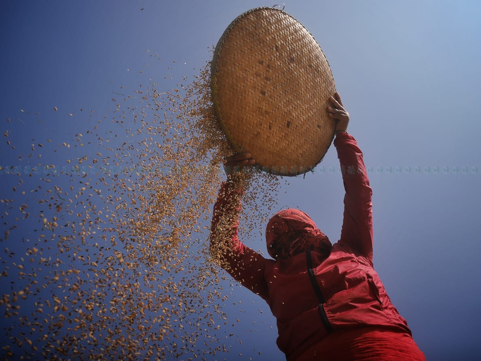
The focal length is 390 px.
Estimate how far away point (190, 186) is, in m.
1.256
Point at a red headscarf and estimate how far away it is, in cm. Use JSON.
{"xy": [294, 235], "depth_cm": 143.9}
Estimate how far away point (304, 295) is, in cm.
121.7
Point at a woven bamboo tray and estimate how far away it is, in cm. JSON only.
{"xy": [273, 91], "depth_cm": 127.4}
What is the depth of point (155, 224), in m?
1.158
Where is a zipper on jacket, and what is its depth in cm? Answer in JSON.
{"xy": [317, 293], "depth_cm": 119.7}
